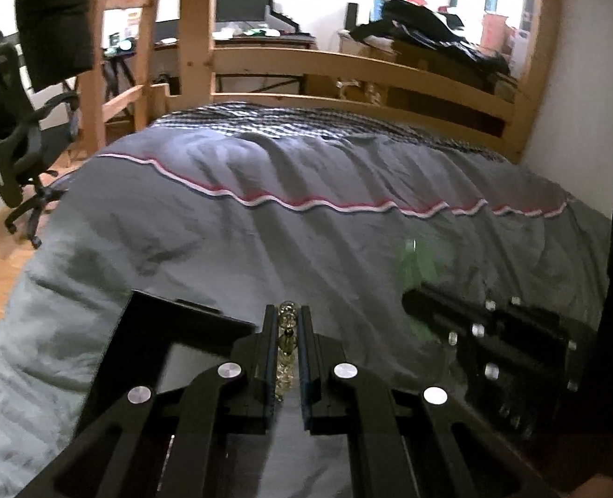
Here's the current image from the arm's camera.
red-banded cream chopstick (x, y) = not in the image
distance to the spot at pixel <466, 169> minus distance to the spot at pixel <73, 377> = 34 cm
grey duvet position in the image = <291, 236>
nearer item, the black box vs the spot at pixel <353, 167> = the black box
the spot at pixel <268, 25> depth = 140 cm
